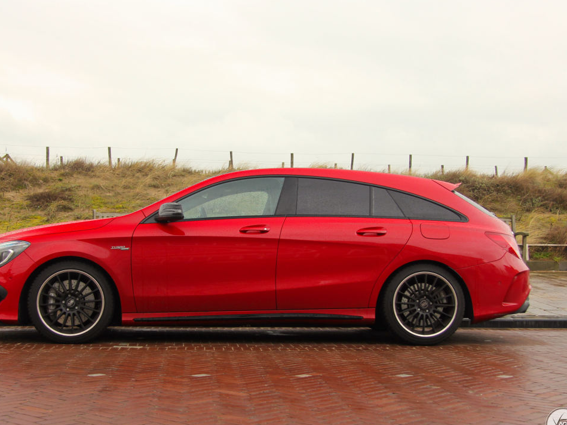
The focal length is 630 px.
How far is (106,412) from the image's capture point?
3713mm

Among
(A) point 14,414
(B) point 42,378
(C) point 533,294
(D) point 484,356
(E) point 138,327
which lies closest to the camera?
(A) point 14,414

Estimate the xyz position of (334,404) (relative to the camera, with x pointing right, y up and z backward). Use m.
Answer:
(0.32, -1.23, -4.03)

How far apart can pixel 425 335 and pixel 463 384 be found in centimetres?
155

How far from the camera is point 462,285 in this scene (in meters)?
6.31

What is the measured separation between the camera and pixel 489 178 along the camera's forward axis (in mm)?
25956

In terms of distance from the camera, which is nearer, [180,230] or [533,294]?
[180,230]

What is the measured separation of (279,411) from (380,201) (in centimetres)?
307

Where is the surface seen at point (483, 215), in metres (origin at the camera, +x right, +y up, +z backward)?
(2.04, -0.03, -6.54)

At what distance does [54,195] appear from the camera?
2206cm

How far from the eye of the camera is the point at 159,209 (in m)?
6.06

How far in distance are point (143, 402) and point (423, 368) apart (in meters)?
2.41

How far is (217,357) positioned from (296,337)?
5.09 ft

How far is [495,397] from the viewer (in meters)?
4.33

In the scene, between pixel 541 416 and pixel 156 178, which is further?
pixel 156 178

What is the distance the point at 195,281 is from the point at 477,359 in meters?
2.68

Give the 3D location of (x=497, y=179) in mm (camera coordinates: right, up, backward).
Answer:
(8588, 1306, -25640)

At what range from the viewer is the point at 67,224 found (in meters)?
6.09

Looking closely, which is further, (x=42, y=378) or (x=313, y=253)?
(x=313, y=253)

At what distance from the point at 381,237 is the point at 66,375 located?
10.4 ft

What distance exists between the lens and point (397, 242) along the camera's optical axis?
6167 mm

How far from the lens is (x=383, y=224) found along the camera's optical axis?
6.25 metres

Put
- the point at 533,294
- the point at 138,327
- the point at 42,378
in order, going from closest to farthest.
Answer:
1. the point at 42,378
2. the point at 138,327
3. the point at 533,294
